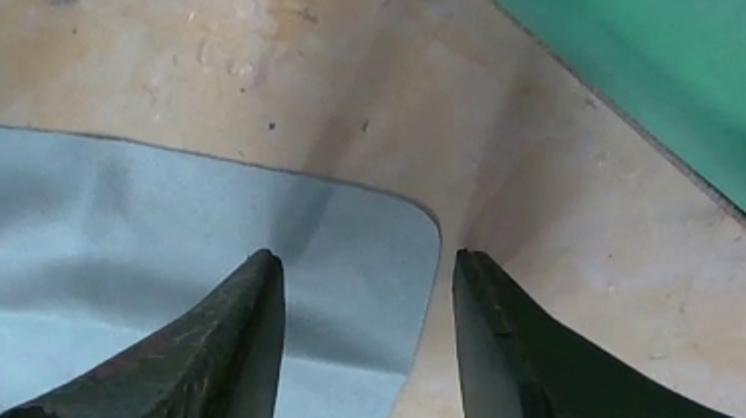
What's the straight-line gap from fingertip to the light blue cloth seen at [11, 256]? Report lengths in mm. Just the number.
73

